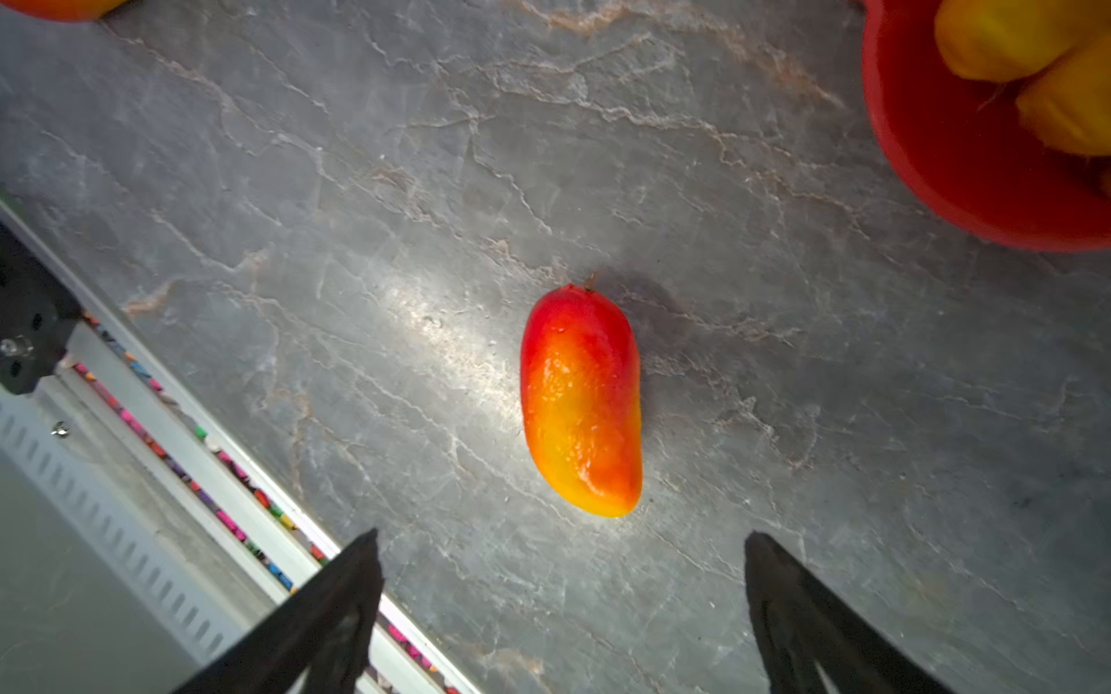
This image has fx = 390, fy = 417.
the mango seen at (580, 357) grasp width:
44 millimeters
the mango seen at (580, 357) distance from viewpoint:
135 millimeters
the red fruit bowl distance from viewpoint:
107 millimeters
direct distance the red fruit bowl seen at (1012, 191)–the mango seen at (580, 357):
129 millimeters
